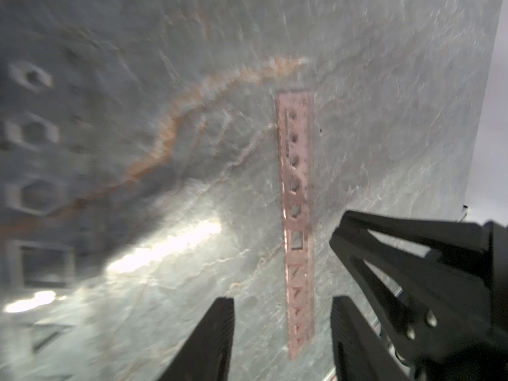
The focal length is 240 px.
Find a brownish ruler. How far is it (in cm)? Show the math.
Position in the image: (297, 199)
Opposite edges: (294, 90), (295, 355)
Apparent size = √((295 − 294)² + (355 − 90)²) = 265 px
True size ≈ 20.8 cm
Depth = focal length × true size ÷ apparent size = 240 × 20.8 ÷ 265 = 18.8 cm
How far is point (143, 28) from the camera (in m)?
0.097
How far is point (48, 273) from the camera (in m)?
0.092
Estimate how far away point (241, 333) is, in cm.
16.5
